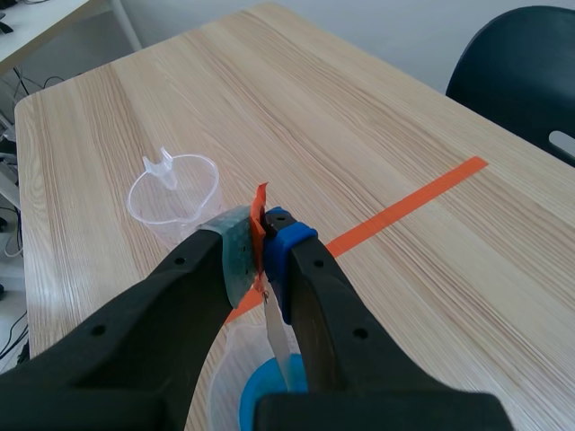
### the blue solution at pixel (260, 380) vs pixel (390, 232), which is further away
pixel (390, 232)

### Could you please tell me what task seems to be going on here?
A gripper seems to be handling a clear plastic container with something blue in it.

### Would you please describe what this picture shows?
A black gripper with coloured wrapping on its tips reaches over a light wooden table with clear plastic containers, a strip of orange tape and a dark chair at the far side.

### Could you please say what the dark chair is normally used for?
Sitting on

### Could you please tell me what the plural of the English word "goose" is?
The plural of "goose" is "geese".

